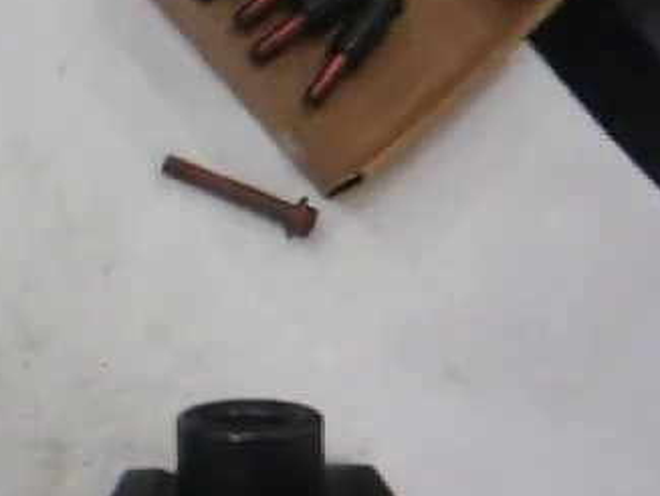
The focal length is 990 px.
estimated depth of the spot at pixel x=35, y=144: 43.0 centimeters
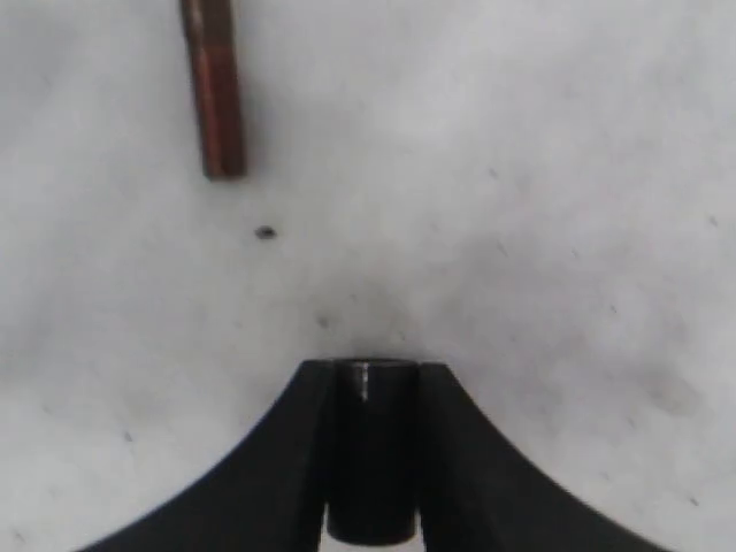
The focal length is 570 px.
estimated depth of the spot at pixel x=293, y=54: 12.0 centimeters
